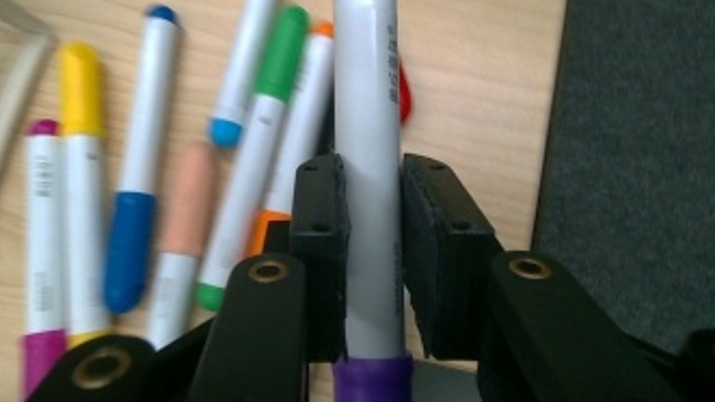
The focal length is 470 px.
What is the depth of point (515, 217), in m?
0.196
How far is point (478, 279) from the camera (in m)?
0.076
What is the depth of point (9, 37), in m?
0.228
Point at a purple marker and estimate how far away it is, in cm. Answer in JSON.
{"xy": [370, 374], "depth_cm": 9.3}
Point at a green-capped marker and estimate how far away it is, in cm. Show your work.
Position in the image: (275, 83)
Opposite edges: (209, 307), (298, 7)
Apparent size = sqrt((298 - 209)^2 + (307 - 7)^2) = 313 px
True size ≈ 13.2 cm
Depth = focal length * true size / apparent size = 470 * 13.2 / 313 = 19.8 cm
